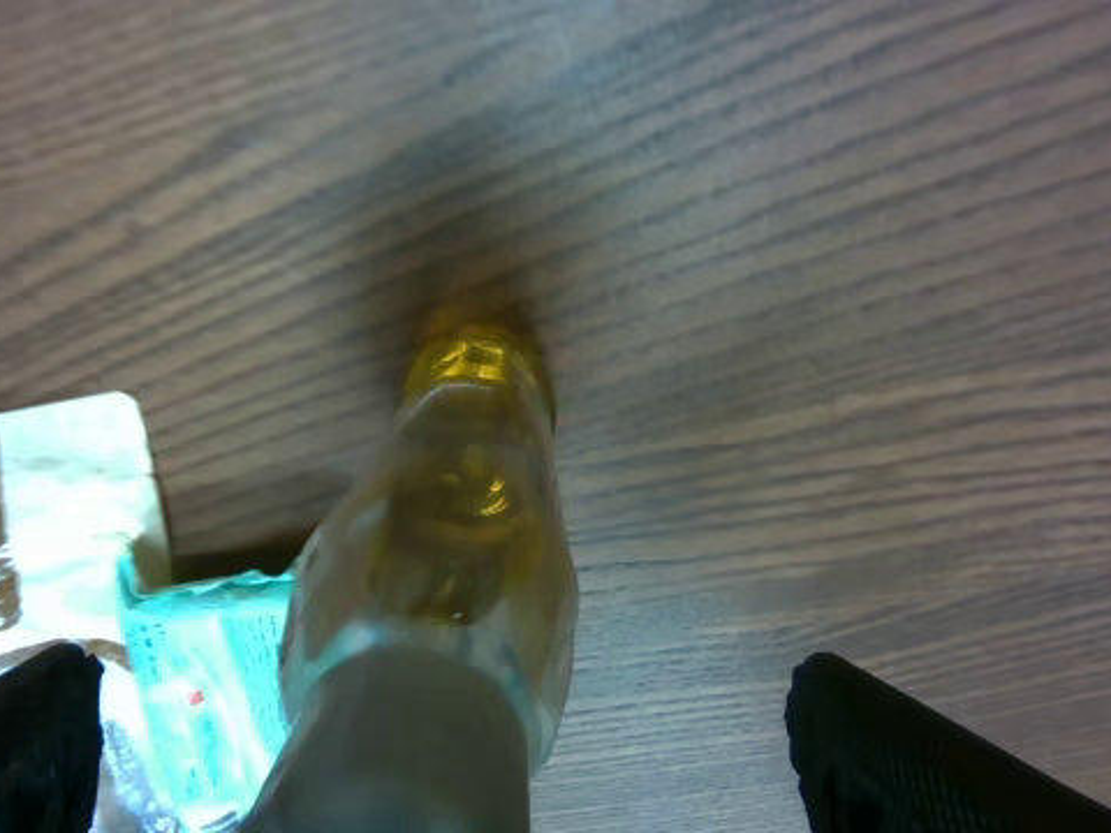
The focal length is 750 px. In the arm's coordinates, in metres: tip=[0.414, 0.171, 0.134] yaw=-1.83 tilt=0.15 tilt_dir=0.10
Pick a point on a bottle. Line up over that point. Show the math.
Bottle: pixel (392, 683)
Going straight down, the gripper lands at: (459, 688)
Gap right in the image ≈ -0.007 m
Gap up in the image ≈ 0.006 m
Image right, in the arm's axes = (cos(yaw), sin(yaw)) = (cos(-1.83), sin(-1.83)) = (-0.256, -0.967)
Image up, in the arm's axes = (-sin(yaw), cos(yaw)) = (0.967, -0.256)
Move = gap right × image right + gap up × image up = -0.007 × (-0.256, -0.967) + 0.006 × (0.967, -0.256) = (0.008, 0.005) m
Goal = tip + move = (0.414, 0.171) + (0.008, 0.005) = (0.422, 0.176) m
Distance to move = √(0.008² + 0.005²) = 0.009 m
Lined up before moving (within 0.02 m)? 0.009 < 0.02, so yes
